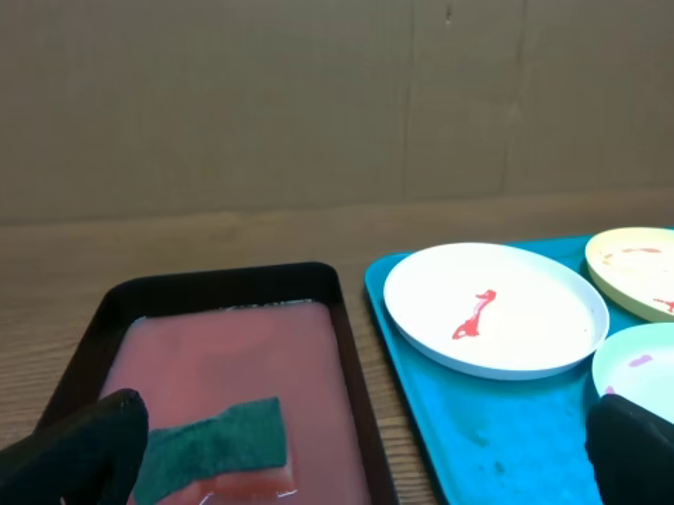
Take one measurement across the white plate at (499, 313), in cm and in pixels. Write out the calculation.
True size ≈ 18.1 cm
Opposite edges: (385, 289), (606, 333)
Apparent size = √((606 - 385)² + (333 - 289)²) = 225 px
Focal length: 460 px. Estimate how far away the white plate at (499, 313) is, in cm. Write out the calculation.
Depth = focal length · true size / apparent size = 460 · 18.1 / 225 = 37.0 cm
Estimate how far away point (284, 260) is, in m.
0.494
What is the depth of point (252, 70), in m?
0.529
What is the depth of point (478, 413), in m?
0.307
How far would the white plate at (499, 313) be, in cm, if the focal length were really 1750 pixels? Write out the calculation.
Depth = focal length · true size / apparent size = 1750 · 18.1 / 225 = 140.8 cm
